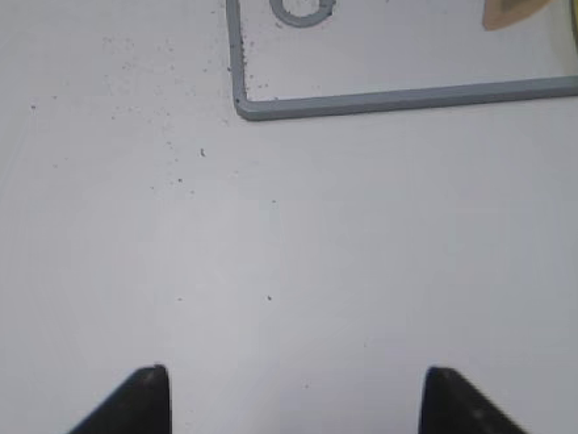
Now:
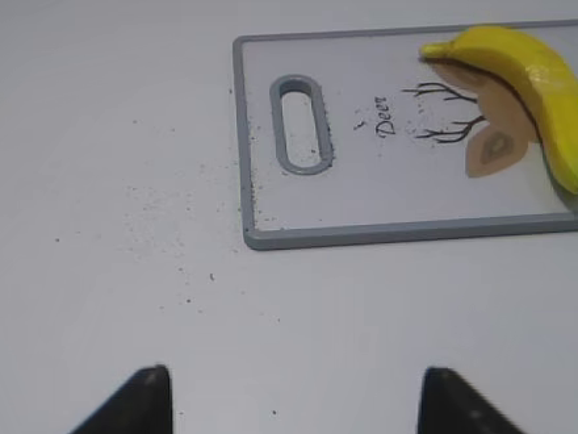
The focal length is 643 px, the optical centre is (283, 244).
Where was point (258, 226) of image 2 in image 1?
[250, 96]
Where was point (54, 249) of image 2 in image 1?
[31, 118]
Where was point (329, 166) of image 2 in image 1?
[328, 14]
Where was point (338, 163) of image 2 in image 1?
[339, 10]
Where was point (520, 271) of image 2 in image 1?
[527, 147]
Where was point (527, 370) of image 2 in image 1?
[518, 257]
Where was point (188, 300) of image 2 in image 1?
[179, 180]
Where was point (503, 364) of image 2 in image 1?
[496, 252]
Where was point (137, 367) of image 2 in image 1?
[133, 254]
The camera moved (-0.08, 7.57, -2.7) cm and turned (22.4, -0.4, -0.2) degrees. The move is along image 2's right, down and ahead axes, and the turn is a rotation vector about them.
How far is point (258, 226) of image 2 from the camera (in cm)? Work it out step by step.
Same point in image 1: (250, 96)
Lens distortion: small
With the camera's turn undone = (250, 96) rotated by (-22.4, 0.4, 0.2) degrees = (255, 351)
Shift in y = 351 - 226 = 125 px
Pixels from centre = 351 - 244 = 107 px
Depth = (focal length · move down - pixels from centre · move ahead) / shift = (643 · 7.57 - 107 · (-2.7)) / 125 = (4867.51 - (-288.9)) / 125 = 5156.41 / 125 = 41.3 cm
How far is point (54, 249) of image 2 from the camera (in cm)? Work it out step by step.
Same point in image 1: (31, 118)
Lens distortion: small
With the camera's turn undone = (31, 118) rotated by (-22.4, 0.4, 0.2) degrees = (36, 372)
Shift in y = 372 - 249 = 123 px
Pixels from centre = 372 - 244 = 128 px
Depth = (focal length · move down - pixels from centre · move ahead) / shift = (643 · 7.57 - 128 · (-2.7)) / 123 = (4867.51 - (-345.6)) / 123 = 5213.11 / 123 = 42.4 cm
